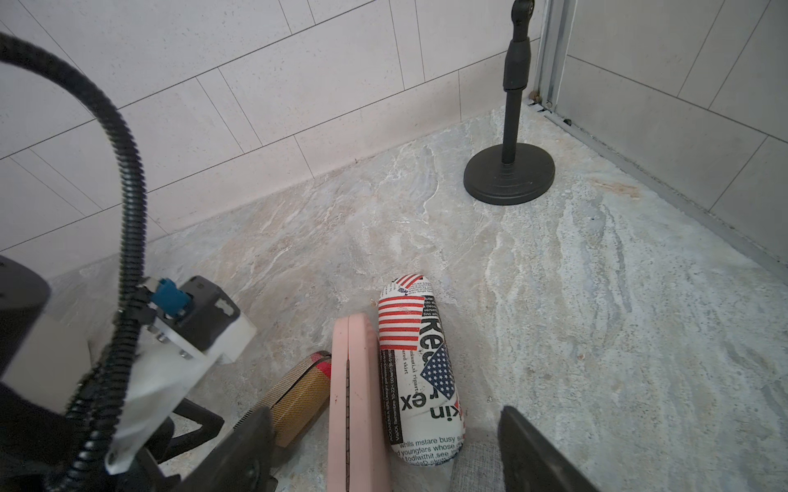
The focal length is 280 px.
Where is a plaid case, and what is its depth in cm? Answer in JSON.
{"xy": [298, 392], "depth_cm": 22.5}
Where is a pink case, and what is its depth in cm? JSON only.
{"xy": [354, 404], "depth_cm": 19.3}
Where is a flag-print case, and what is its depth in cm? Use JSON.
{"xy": [417, 367], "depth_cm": 22.9}
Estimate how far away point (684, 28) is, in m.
0.301
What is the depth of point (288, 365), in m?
0.307
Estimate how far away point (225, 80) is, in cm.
43.5
